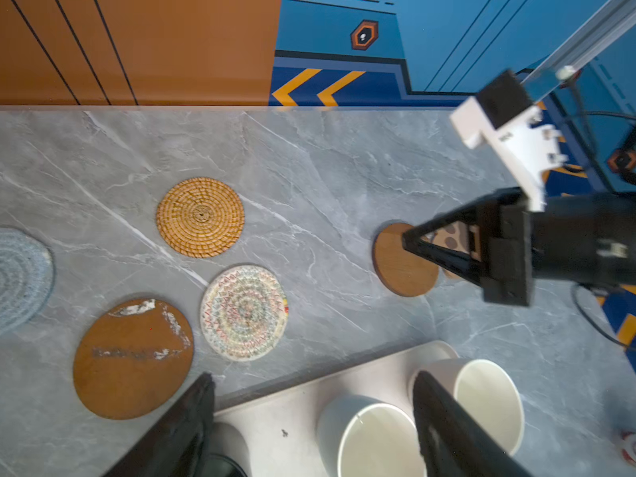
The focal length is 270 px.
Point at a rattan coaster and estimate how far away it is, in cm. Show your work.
Pixel: (200, 217)
Edges: (171, 247), (231, 188)
Size in pixels = sqrt((231 - 171)**2 + (247 - 188)**2) = 84 px
Actual size ~ 10.6 cm
Distance = focal length * actual size / size in pixels = 270 * 10.6 / 84 = 34.1 cm
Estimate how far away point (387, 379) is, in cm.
34.9
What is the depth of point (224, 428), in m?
0.27
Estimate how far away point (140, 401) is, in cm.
27.0
